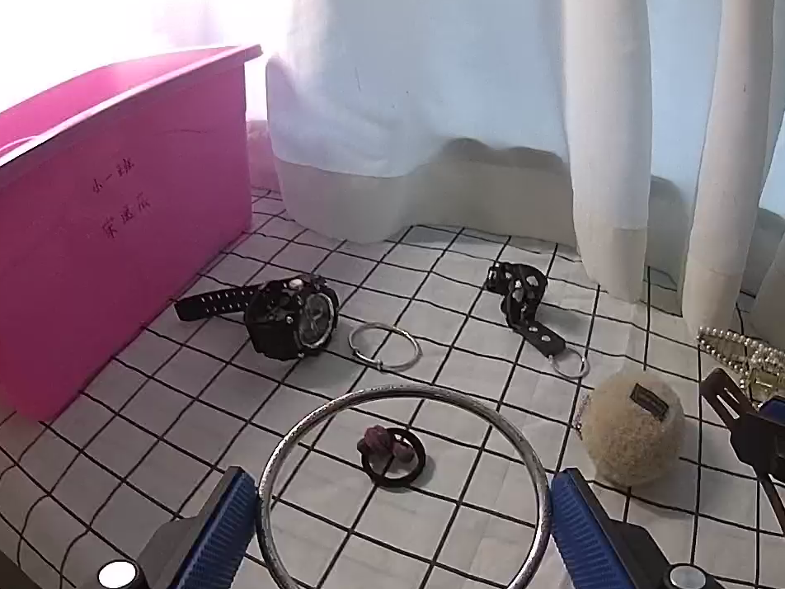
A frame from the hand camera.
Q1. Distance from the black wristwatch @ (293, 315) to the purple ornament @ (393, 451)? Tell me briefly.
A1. Around 0.110 metres.

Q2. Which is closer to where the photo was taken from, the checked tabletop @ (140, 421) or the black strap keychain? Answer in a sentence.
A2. The checked tabletop is closer to the camera.

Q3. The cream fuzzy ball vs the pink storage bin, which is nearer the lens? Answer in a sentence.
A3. The cream fuzzy ball is closer.

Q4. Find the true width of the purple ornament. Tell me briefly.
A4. Around 0.038 metres across.

